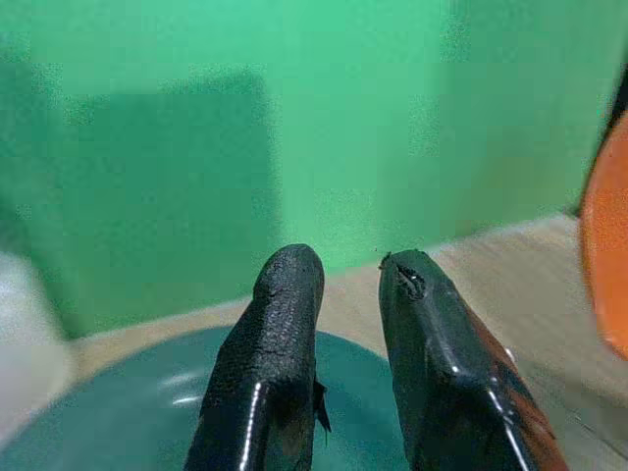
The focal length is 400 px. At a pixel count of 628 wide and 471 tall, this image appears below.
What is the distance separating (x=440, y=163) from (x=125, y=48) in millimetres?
264

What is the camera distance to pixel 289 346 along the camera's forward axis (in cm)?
6.3

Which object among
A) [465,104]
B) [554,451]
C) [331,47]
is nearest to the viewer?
[554,451]

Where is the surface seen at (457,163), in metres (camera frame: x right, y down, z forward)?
(0.131, -0.066, 0.371)

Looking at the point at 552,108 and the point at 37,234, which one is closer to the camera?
the point at 37,234

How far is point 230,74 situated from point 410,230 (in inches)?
8.62

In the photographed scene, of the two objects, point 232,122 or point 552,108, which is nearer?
point 232,122

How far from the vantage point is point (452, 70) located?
1.067 ft

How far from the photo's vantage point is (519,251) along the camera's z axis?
403 millimetres

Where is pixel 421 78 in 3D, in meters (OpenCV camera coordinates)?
(0.083, -0.124, 0.319)

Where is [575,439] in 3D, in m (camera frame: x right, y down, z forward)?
(0.149, 0.119, 0.230)

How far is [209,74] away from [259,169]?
0.250 ft

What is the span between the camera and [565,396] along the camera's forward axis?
10.02 inches

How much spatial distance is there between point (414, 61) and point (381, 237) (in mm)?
156

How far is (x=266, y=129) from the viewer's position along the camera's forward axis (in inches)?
11.61

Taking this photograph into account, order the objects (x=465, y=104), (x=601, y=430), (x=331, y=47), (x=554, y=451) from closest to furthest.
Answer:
(x=554, y=451) → (x=601, y=430) → (x=331, y=47) → (x=465, y=104)

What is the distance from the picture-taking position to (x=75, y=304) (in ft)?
1.00

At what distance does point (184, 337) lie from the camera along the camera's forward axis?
25.7cm

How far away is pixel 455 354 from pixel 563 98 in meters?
0.41

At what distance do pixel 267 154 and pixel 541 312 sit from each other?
254 millimetres

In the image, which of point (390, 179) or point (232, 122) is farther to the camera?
point (390, 179)

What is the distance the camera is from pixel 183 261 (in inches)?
12.60

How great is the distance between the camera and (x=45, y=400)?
23.2 centimetres
